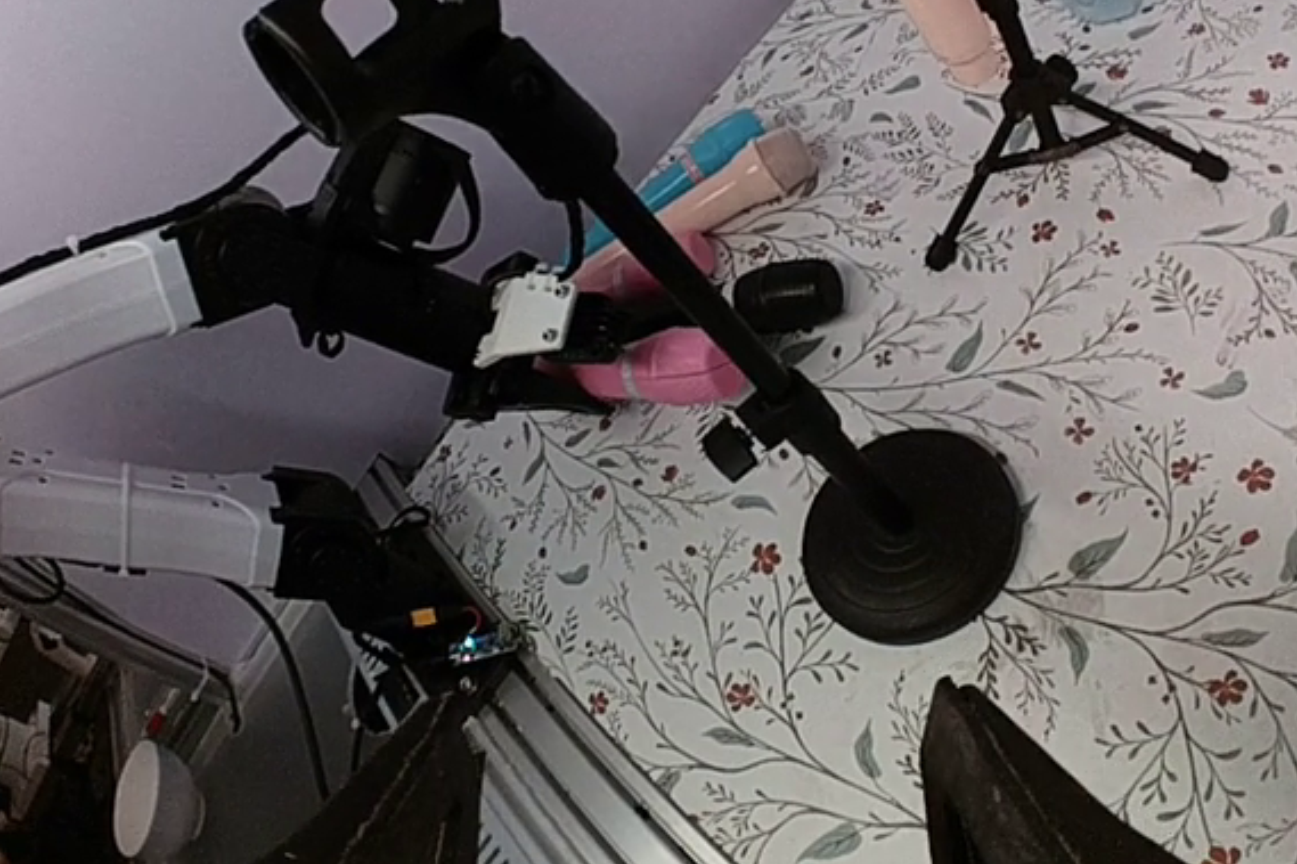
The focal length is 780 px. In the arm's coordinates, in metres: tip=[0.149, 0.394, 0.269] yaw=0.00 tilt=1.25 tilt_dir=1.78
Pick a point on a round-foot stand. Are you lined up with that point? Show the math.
Round-foot stand: pixel (901, 591)
Spot straight below the gripper: (1052, 818)
Offset right in the image ≈ -0.045 m
Offset up in the image ≈ 0.117 m
Image right, in the arm's axes = (cos(yaw), sin(yaw)) = (cos(0.00), sin(0.00)) = (1.000, 0.000)
Image up, in the arm's axes = (-sin(yaw), cos(yaw)) = (0.000, 1.000)
Move = offset right · image right + offset up · image up = -0.045 · (1.000, 0.000) + 0.117 · (0.000, 1.000) = (-0.045, 0.117) m
Target = tip + move = (0.149, 0.394) + (-0.045, 0.117) = (0.104, 0.511) m
Length of the move = √((-0.045)² + 0.117²) = 0.125 m
Lined up (within 0.02 m)? 0.125 ≥ 0.02, so no
